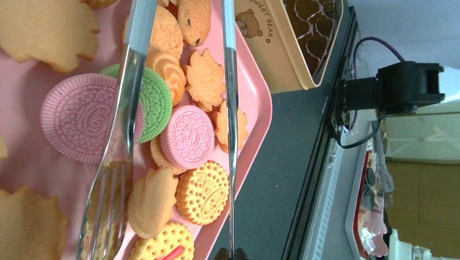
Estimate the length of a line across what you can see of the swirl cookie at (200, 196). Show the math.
True size ~ 4.6 cm
Endpoints: (194, 223), (210, 160)
Size in the image = sqrt((210 - 194)**2 + (223 - 160)**2) = 65 px
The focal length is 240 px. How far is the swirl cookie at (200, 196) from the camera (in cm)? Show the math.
Distance from the camera = focal length * true size / size in the image = 240 * 4.6 / 65 = 17.0 cm
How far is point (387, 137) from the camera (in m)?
3.239
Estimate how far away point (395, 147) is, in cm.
326.8
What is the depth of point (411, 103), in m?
0.383
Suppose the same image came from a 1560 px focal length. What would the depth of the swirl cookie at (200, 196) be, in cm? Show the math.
Distance from the camera = focal length * true size / size in the image = 1560 * 4.6 / 65 = 110.4 cm
